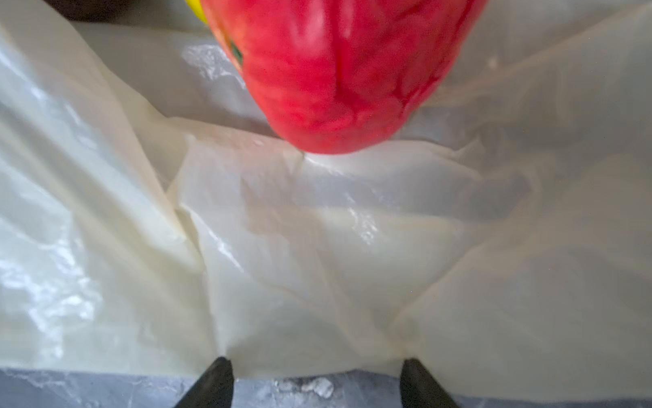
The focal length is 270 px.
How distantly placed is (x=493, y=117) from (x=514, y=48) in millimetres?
26

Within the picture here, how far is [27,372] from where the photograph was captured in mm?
107

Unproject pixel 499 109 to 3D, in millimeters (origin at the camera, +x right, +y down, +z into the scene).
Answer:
(69, -35, 112)

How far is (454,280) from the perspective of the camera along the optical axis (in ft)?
0.367

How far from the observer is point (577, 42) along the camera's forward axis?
11.2 centimetres

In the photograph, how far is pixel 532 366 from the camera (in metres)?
0.113

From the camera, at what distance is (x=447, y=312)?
0.111 metres

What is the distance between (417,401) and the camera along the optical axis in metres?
0.079

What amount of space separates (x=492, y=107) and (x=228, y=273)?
12.1cm

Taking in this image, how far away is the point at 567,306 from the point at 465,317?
0.042 meters

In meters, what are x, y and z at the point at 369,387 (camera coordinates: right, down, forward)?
(0.018, 0.072, 0.111)

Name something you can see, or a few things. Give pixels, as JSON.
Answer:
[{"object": "red fruit", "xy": [346, 56]}]

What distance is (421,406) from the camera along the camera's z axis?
77mm

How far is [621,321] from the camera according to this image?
113 mm
